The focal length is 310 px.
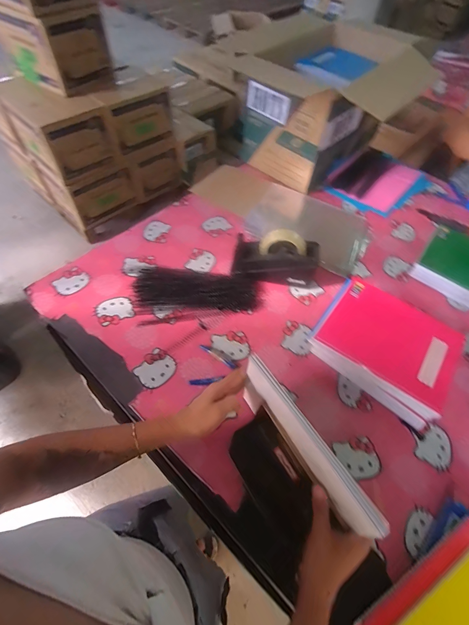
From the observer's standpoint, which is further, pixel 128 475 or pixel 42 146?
pixel 42 146

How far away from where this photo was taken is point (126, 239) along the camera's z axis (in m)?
0.835

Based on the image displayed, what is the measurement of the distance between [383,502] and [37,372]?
1621 mm

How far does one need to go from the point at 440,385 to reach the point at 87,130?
192.9cm

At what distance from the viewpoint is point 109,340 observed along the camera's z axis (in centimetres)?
66.8

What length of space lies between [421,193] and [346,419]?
0.857 meters

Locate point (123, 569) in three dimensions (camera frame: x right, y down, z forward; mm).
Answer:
(-95, 219, 264)

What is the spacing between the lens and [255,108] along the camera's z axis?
932mm

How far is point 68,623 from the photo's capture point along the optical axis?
0.212 metres

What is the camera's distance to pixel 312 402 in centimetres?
63.0

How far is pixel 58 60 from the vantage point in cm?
154.5

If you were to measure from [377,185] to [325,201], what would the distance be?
20.6 centimetres

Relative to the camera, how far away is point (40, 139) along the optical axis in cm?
152.0

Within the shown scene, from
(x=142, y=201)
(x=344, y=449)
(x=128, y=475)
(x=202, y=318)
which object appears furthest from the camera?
(x=142, y=201)

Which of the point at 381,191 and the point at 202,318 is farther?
the point at 381,191

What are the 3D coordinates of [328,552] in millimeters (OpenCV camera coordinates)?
(119, 306, 394)

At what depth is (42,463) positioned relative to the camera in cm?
38.6

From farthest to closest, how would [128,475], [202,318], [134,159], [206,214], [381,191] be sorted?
[134,159] → [128,475] → [381,191] → [206,214] → [202,318]

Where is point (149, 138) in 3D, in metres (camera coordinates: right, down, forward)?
(-0.524, -1.076, 1.909)

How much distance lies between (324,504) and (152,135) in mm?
2096

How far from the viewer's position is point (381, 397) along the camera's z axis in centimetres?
58.7

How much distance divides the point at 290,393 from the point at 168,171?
6.521 ft

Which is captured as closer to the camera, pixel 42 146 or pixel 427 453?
pixel 427 453
